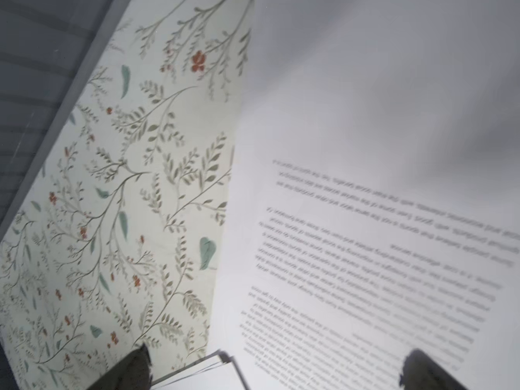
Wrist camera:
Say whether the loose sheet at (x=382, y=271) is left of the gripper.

No

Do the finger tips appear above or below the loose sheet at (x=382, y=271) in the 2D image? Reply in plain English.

The finger tips appear below the loose sheet at (x=382, y=271) in the 2D image.

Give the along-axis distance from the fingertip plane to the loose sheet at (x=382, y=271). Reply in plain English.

Looking down the gripper's axis, the fingertips are behind the loose sheet at (x=382, y=271) by 6.6 cm.

